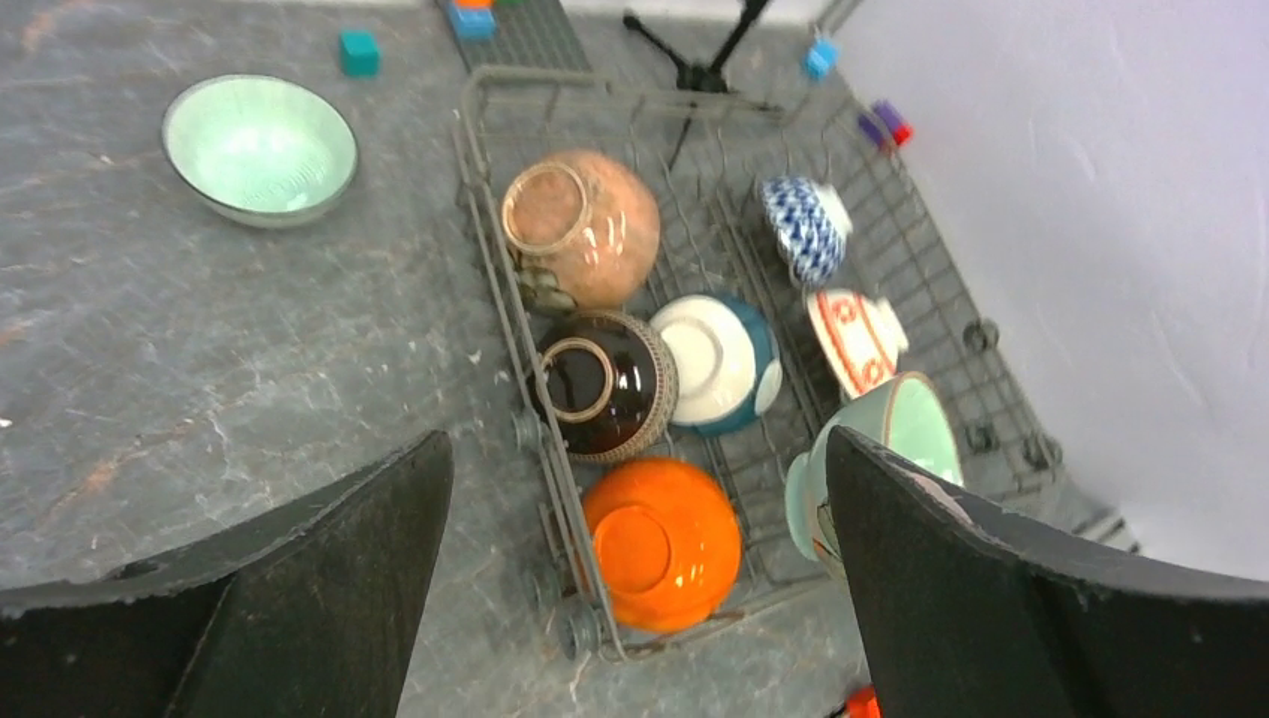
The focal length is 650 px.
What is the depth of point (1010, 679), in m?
0.07
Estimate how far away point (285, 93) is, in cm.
44.6
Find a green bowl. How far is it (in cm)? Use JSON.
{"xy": [258, 138], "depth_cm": 44.6}
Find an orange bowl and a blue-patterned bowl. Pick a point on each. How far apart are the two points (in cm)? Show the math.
Orange bowl: at (663, 524), depth ≈ 39.4 cm
Blue-patterned bowl: at (808, 217), depth ≈ 56.9 cm
Gap in the image plane ≈ 26.2 cm
Depth gap = 56.9 − 39.4 = 17.5 cm
Distance = √(gap in the image plane² + depth gap²) = √(26.2² + 17.5²) = 31.5 cm
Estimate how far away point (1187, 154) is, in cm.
60.9
